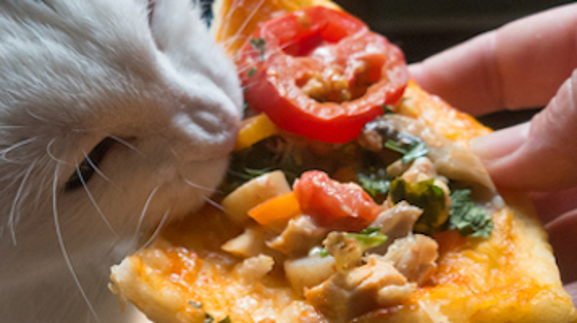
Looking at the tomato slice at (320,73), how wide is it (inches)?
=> 1.8 inches.
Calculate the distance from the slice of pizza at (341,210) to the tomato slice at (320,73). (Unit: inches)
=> 1.8 inches.
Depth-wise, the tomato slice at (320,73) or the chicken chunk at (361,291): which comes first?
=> The chicken chunk.
